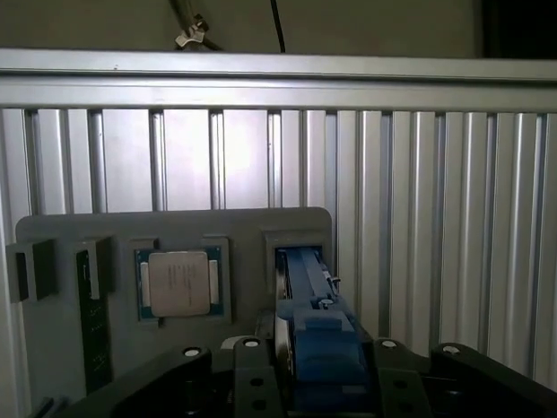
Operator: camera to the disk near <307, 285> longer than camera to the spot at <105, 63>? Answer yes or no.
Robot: No
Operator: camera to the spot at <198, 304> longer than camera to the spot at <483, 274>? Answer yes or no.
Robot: No
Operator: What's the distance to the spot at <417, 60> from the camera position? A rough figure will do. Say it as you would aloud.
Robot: Twenty-five centimetres
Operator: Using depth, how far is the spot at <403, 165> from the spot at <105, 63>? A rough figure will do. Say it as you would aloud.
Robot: Twenty-one centimetres
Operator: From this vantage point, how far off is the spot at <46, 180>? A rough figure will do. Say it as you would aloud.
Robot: Twenty-three centimetres
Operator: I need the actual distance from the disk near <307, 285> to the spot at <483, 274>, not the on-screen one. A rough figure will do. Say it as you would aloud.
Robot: Eighteen centimetres
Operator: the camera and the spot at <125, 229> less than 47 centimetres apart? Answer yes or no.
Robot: Yes
